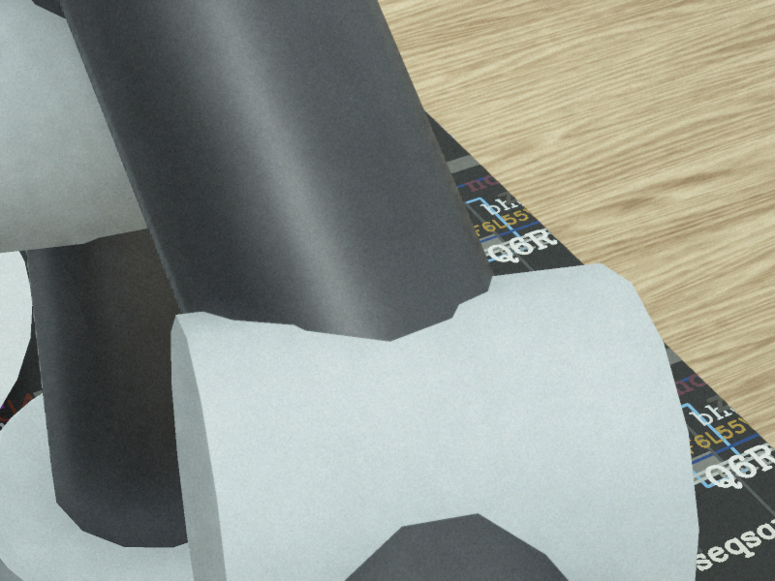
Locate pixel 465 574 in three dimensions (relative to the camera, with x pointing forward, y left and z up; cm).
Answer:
(36.1, -1.6, -5.8)

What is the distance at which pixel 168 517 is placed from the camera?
579 mm

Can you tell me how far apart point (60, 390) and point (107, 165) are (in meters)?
0.110

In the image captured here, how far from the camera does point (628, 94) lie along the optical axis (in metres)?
2.457

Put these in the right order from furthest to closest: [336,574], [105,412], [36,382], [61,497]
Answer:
[36,382]
[61,497]
[105,412]
[336,574]

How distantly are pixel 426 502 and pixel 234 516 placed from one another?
0.040 m

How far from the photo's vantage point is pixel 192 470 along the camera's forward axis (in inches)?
16.15

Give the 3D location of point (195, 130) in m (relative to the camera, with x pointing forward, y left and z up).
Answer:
(0.398, 0.043, 0.036)

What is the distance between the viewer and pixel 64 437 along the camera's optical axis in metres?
0.570

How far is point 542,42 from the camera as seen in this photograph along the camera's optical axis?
100.43 inches

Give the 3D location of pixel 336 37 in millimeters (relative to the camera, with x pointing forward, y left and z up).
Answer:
(404, 12, 57)

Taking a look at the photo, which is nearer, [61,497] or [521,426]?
[521,426]

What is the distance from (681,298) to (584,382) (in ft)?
5.813

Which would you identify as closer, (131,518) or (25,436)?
(131,518)

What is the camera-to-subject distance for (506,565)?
1.201 feet

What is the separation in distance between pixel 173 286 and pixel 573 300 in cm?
9.4

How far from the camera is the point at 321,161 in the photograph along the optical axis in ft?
1.288

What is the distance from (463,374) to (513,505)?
0.030m

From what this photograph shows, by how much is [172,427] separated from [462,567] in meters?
0.209

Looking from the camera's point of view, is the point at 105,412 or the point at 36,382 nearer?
the point at 105,412

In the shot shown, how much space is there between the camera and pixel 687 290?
2138 mm

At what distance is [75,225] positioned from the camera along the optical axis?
0.486 metres

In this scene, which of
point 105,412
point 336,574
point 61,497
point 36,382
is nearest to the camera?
point 336,574
